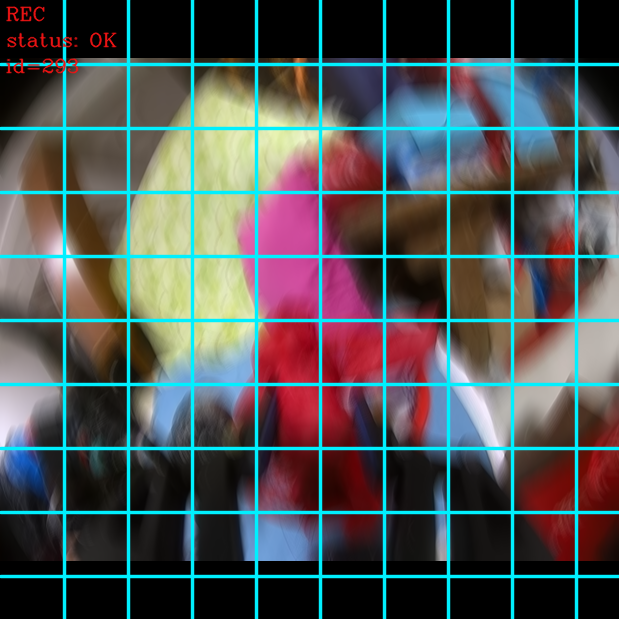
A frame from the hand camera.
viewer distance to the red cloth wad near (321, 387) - 111 millimetres
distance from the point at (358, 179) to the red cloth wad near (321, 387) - 402 millimetres
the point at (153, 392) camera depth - 974 millimetres
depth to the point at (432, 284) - 759 millimetres
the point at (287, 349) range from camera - 125 millimetres
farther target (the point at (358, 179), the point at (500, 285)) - the point at (500, 285)
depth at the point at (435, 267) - 509 millimetres
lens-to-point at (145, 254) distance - 1052 millimetres
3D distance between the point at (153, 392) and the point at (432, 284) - 1337 millimetres
